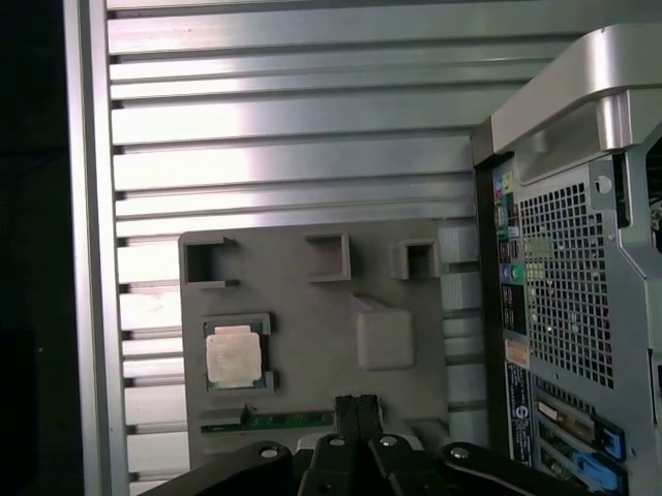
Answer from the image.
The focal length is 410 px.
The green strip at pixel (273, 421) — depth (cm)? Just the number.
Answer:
32.8
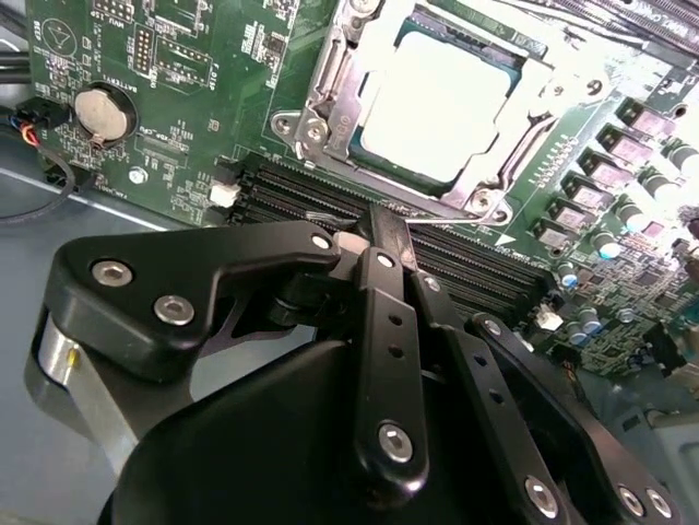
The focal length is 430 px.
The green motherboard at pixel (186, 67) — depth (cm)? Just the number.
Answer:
15.7
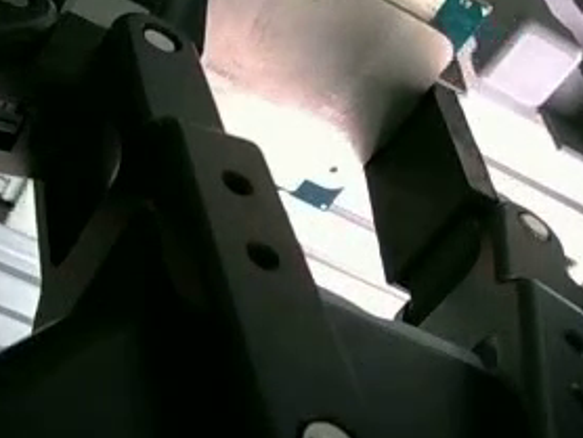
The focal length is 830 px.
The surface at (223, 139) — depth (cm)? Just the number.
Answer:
9.4
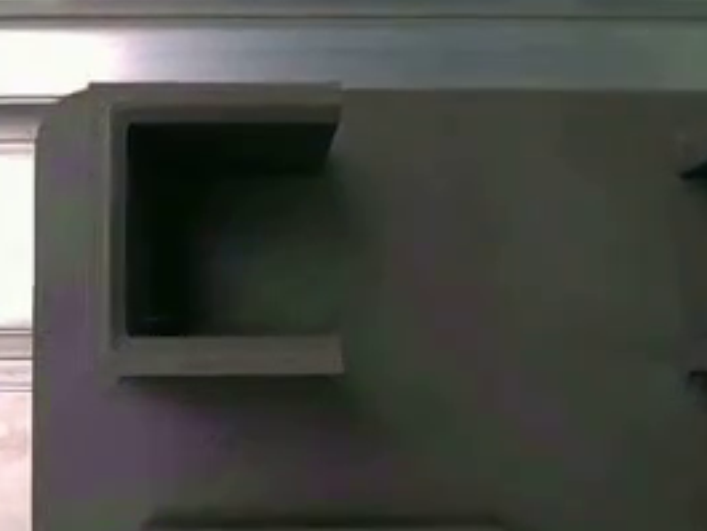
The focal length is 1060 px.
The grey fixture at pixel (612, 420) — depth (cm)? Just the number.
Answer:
17.9
